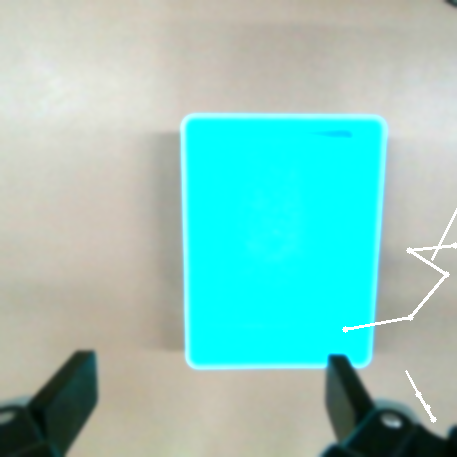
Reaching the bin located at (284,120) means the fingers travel sixty-five millimetres right, one hundred forty-one millimetres up and three hundred fourteen millimetres forward.
